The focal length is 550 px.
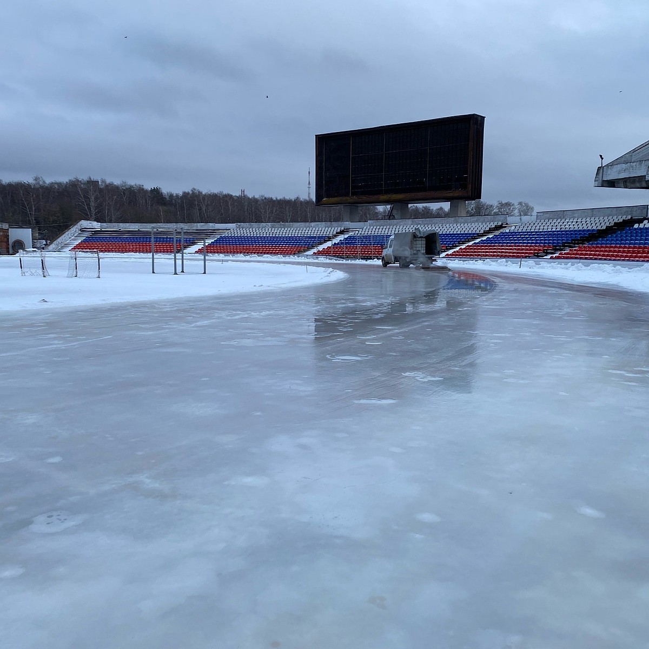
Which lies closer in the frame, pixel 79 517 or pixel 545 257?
pixel 79 517

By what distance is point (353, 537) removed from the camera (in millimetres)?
2598

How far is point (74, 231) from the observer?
77.2m

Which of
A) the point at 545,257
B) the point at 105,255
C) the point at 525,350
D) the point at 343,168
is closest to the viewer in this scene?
the point at 525,350

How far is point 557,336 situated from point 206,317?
257 inches

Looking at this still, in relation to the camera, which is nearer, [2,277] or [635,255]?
[2,277]

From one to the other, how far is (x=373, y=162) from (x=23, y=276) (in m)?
33.6

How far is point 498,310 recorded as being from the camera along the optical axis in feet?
40.0

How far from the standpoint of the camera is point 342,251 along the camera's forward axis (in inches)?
2232

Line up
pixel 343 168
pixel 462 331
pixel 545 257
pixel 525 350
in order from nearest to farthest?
pixel 525 350
pixel 462 331
pixel 545 257
pixel 343 168

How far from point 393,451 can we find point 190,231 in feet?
249

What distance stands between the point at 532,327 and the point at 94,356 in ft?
23.1

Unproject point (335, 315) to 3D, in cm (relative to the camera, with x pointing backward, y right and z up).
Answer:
(-1143, 23, 19)

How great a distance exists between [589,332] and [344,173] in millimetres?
44111

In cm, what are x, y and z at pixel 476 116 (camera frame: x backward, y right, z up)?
(-4353, 1201, 1647)

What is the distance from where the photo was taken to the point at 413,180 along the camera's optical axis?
47156 mm

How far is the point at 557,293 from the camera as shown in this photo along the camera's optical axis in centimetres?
1706

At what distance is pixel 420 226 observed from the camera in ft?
187

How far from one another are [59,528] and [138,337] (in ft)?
20.2

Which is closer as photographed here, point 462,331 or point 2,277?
point 462,331

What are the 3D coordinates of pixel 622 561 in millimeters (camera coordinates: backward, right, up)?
(-2418, 1310, -1041)

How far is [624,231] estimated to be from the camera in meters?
39.9

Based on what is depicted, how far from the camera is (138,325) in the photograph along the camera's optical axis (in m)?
9.88
